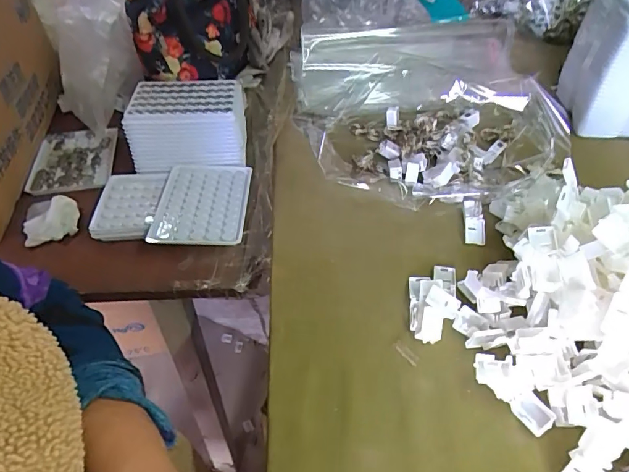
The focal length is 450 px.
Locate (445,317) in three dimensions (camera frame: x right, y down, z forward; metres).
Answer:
(0.107, 0.066, 0.357)

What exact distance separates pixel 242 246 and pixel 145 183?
14.9 cm

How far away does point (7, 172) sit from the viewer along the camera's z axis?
0.52 m

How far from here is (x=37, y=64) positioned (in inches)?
24.88

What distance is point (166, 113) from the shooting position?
537mm

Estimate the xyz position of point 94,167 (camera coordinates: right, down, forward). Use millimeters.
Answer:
(-272, -84, 578)

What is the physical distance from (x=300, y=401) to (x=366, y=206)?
222 mm

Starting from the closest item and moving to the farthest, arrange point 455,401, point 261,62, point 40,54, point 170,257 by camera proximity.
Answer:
point 455,401
point 170,257
point 40,54
point 261,62

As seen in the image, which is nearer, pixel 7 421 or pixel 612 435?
pixel 7 421

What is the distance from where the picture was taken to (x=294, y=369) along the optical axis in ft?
1.10

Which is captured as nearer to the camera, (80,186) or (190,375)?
(80,186)

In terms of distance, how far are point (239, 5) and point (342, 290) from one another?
55.5 cm

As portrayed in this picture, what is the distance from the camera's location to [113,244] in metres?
0.49

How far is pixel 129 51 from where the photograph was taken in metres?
0.61

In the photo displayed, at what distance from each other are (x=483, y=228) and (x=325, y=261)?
0.16m

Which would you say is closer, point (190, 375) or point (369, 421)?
point (369, 421)

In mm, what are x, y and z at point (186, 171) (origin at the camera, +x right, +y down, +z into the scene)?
(-150, -76, 542)

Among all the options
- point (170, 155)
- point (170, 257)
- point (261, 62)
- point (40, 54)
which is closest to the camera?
point (170, 257)

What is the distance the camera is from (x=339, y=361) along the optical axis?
33.9 cm

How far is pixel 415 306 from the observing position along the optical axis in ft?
1.21

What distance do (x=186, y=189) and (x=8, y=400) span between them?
336 millimetres

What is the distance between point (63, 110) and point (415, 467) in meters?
0.67

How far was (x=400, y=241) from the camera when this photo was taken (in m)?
0.43
